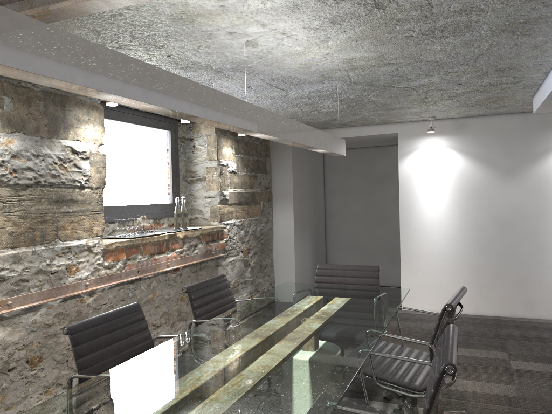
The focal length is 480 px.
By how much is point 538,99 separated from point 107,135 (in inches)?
138

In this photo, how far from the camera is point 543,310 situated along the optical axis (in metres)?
4.95

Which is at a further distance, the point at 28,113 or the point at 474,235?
the point at 474,235

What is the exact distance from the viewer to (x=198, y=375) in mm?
1756

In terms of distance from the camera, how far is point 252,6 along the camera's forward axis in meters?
1.98

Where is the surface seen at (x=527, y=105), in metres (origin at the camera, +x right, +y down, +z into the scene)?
(2.40, -0.97, 4.57)

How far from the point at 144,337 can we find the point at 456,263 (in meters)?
3.90

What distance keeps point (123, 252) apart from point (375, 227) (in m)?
4.33

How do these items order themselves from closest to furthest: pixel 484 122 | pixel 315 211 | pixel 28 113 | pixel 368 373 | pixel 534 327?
1. pixel 368 373
2. pixel 28 113
3. pixel 534 327
4. pixel 484 122
5. pixel 315 211

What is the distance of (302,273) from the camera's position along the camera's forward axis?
246 inches

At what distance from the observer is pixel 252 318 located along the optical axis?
255cm

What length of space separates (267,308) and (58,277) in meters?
1.29

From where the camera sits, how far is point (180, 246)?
13.5ft

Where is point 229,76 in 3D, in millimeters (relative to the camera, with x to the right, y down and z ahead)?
(-307, -856, 3144)

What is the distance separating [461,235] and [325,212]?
2.38 metres

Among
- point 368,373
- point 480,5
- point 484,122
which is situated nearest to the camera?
point 480,5

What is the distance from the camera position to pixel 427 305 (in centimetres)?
539

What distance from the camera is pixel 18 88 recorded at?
8.81ft

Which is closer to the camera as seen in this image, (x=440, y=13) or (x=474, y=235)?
(x=440, y=13)

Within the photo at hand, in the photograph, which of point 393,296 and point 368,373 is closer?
point 368,373

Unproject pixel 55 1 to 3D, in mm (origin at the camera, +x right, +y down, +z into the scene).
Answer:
(-818, -762, 1775)

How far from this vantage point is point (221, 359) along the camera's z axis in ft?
6.32

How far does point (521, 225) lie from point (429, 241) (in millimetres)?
930
